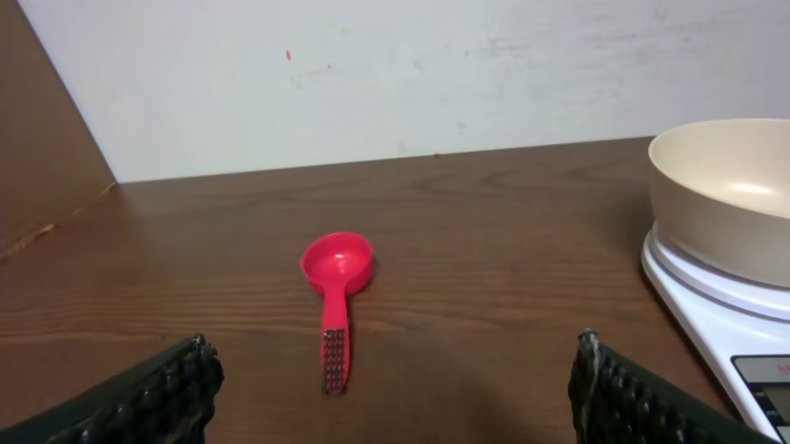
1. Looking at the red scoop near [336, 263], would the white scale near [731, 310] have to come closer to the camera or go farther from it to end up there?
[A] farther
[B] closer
A
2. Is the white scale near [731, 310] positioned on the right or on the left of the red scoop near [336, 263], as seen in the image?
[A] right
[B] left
A
